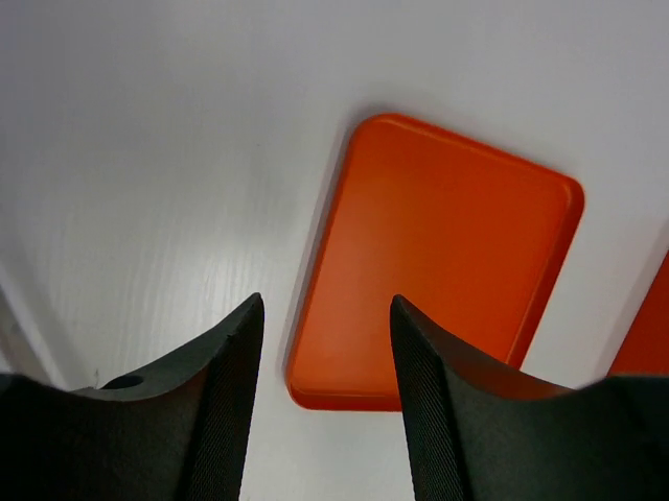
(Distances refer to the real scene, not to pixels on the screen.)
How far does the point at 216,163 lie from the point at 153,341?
0.367 feet

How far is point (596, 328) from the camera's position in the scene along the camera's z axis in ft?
1.24

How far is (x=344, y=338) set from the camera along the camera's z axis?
0.28 meters

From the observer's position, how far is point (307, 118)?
241mm

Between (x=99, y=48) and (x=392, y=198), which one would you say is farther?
(x=392, y=198)

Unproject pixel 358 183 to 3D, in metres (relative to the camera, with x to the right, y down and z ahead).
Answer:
(0.014, -0.044, 0.261)

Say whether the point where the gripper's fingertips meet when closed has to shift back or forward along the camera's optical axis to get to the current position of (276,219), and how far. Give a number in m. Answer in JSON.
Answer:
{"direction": "forward", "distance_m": 0.100}

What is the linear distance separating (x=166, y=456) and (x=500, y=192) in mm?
290

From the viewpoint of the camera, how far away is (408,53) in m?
0.25

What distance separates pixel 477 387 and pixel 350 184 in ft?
0.67

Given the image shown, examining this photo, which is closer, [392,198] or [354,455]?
[392,198]

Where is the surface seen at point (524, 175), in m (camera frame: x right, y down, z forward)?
(0.140, -0.057, 0.304)

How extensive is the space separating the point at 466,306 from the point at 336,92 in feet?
0.60

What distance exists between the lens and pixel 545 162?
310mm

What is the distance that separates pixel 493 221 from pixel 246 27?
0.21 m

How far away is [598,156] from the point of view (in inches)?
12.90

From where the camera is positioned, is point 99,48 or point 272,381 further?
point 272,381

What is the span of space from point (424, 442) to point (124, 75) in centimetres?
21.5

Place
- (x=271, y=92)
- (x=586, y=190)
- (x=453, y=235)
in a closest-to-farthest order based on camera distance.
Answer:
(x=271, y=92) → (x=453, y=235) → (x=586, y=190)

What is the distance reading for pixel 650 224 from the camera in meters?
0.37

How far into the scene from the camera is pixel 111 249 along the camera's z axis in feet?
0.73

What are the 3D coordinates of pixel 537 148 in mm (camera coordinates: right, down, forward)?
(151, -78, 305)

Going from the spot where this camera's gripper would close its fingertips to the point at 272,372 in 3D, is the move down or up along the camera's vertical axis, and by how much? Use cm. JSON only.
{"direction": "down", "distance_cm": 6.2}

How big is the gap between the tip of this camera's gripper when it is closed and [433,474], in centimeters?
7.3

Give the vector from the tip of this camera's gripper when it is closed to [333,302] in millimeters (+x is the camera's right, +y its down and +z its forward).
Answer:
(2, 15, 126)

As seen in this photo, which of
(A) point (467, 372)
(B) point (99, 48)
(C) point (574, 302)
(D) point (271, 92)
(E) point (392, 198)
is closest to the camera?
(A) point (467, 372)

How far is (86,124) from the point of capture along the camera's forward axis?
0.20 meters
